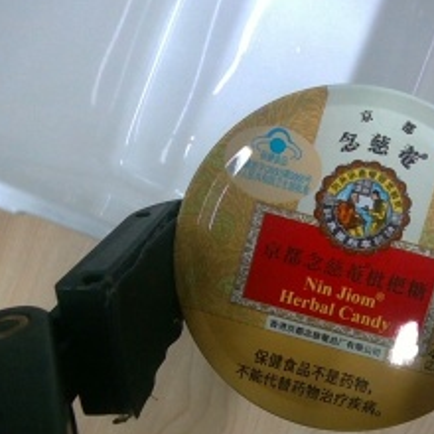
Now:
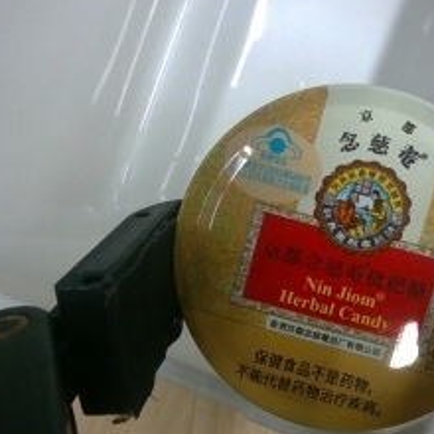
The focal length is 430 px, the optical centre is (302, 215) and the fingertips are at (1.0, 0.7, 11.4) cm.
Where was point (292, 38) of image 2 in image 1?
[284, 33]
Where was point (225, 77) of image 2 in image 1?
[221, 66]
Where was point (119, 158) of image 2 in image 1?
[121, 127]
